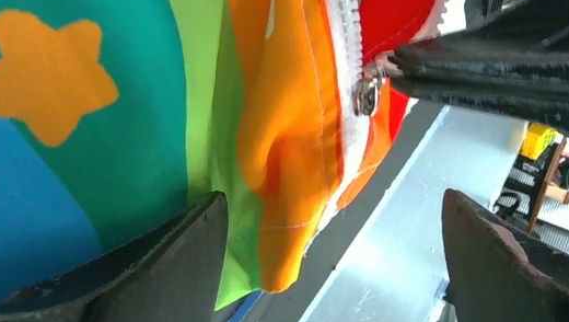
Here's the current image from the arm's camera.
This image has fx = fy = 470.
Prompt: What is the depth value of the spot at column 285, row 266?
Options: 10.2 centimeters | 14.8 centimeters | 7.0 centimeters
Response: 14.8 centimeters

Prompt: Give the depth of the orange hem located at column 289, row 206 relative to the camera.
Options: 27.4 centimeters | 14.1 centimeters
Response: 14.1 centimeters

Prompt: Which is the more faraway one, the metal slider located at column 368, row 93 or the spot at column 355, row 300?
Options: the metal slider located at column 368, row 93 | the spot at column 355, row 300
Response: the spot at column 355, row 300

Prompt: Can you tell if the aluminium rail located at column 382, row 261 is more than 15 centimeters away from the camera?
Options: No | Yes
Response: Yes

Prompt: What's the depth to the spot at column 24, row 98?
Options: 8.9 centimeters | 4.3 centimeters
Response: 8.9 centimeters

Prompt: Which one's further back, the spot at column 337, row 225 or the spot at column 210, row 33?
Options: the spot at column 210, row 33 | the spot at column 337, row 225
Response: the spot at column 337, row 225

